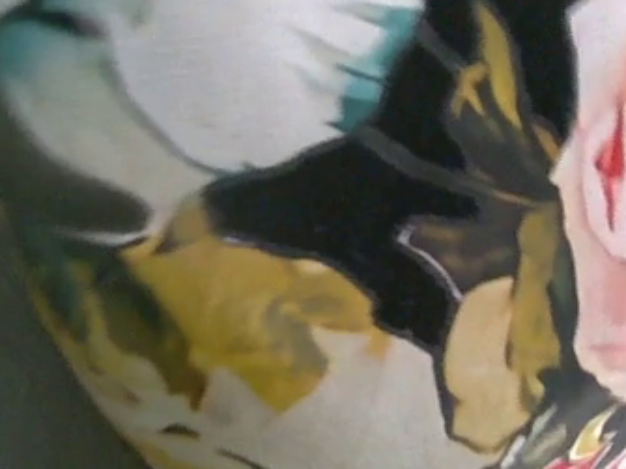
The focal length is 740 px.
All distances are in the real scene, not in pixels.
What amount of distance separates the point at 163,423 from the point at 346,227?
0.020 m

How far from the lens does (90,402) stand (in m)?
0.089

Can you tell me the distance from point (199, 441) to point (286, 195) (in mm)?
20

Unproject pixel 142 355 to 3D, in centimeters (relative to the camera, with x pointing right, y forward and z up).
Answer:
(-1.2, 5.3, -0.9)

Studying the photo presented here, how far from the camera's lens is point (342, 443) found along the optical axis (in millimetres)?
57

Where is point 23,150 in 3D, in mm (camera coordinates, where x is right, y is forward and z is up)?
(-19, 48, 6)

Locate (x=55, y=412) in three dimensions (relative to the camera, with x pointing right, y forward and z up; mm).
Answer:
(-31, 87, -21)

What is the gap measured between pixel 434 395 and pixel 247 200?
2.2 centimetres

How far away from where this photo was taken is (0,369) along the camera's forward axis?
0.081 m

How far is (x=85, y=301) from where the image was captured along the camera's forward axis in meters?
0.052

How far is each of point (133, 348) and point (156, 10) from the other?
2.4cm

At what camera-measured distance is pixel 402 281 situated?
0.055 metres

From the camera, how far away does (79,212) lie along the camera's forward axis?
50 millimetres

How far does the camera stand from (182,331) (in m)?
0.052

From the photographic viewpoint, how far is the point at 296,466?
0.057 meters

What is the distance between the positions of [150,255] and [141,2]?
0.054ft

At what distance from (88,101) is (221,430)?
0.026m

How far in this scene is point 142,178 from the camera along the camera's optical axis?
0.049 metres
